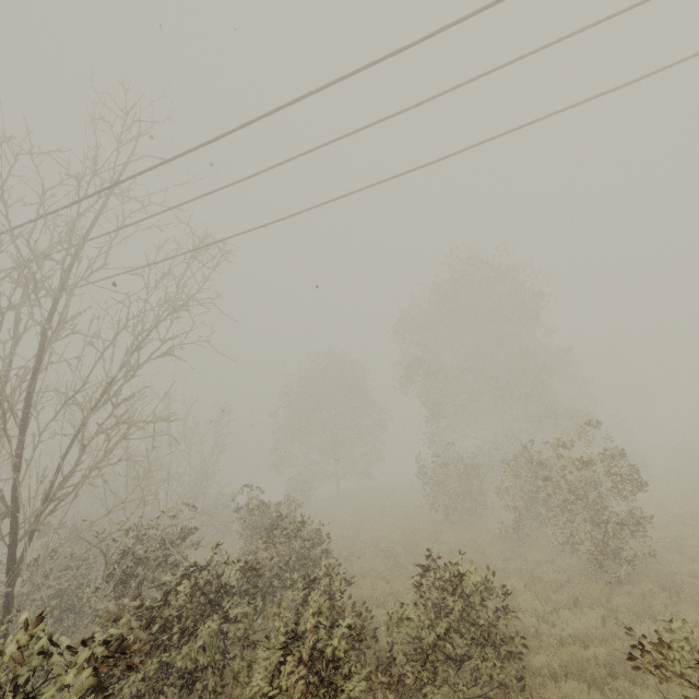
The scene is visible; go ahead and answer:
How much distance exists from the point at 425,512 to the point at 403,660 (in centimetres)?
1692

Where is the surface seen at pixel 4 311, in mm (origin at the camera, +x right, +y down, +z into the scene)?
(-7726, -845, 7836)

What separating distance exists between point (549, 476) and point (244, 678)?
381 inches

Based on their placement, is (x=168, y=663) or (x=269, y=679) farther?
(x=168, y=663)

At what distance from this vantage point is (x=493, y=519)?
1789 centimetres

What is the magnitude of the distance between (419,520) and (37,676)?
657 inches

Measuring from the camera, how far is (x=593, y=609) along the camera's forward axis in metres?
8.26

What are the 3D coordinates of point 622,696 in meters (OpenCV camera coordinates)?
(4.61, 5.86, 5.91)

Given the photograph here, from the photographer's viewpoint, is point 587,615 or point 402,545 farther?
point 402,545

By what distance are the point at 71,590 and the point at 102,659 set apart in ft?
33.6

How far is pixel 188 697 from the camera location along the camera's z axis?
5.96 m

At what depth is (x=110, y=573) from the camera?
7.76 meters

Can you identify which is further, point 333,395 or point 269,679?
point 333,395

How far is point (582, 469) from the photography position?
9.82 metres

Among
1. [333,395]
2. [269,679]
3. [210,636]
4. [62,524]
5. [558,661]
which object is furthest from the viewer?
[333,395]

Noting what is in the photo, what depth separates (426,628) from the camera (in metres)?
5.66

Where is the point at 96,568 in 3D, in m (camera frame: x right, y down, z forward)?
(-12.80, 11.08, 17.69)

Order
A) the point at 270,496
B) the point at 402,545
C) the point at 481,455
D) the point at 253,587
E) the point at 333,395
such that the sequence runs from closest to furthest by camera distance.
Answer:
1. the point at 253,587
2. the point at 402,545
3. the point at 481,455
4. the point at 333,395
5. the point at 270,496

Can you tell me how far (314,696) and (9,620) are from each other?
6076mm

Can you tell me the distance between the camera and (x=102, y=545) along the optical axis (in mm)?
18328

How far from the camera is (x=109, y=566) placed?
7770 millimetres
